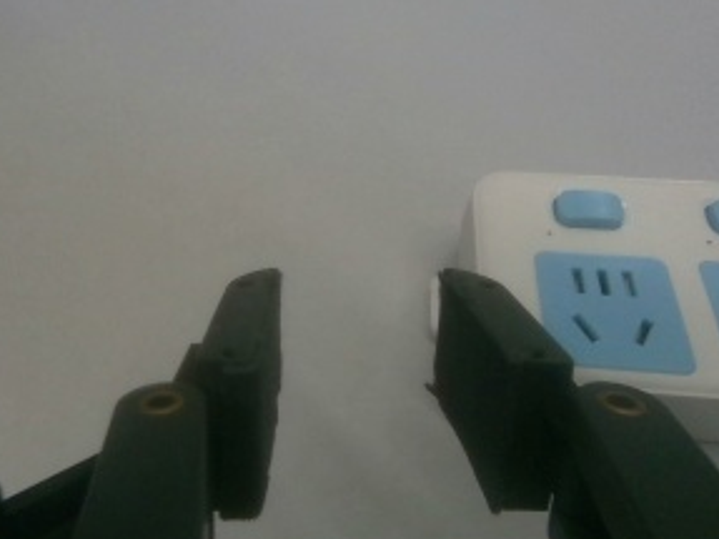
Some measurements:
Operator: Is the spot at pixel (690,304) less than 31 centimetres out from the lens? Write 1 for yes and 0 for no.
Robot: 1
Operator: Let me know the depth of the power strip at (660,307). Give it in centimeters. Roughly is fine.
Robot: Around 14 centimetres
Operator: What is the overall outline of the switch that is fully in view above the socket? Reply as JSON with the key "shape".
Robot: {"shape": "rounded rectangle"}
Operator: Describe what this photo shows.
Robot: Two dark gripper fingers reach in from the bottom of the view over a plain, pale surface. On the right, partly cut off by the photo's edge, is a power strip with sockets and switches.
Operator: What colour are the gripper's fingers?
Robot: The gripper's fingers are a dark grey, close to black.
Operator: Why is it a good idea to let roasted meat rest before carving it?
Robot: Resting helps the meat hold on to its juices when it is cut.
